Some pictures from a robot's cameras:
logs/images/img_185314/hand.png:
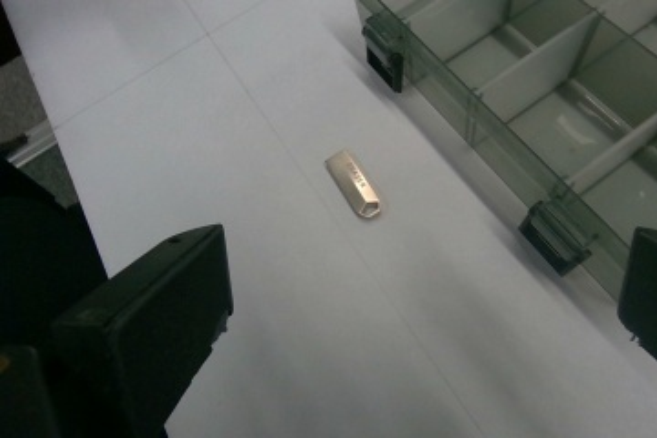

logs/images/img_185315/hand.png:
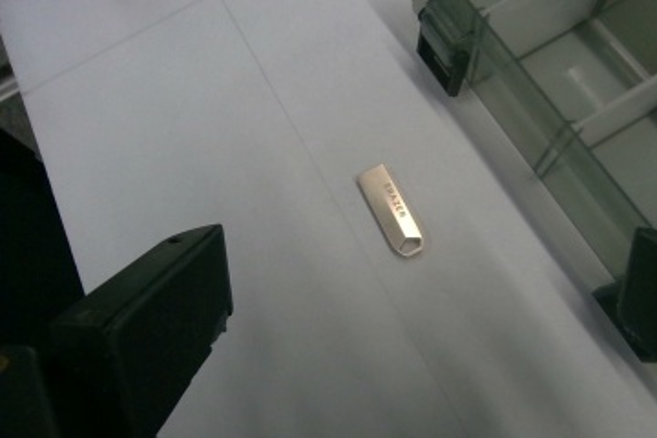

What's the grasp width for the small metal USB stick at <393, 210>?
Best guess: 1.3 centimeters.
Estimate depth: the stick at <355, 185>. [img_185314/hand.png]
18.7 centimeters or so.
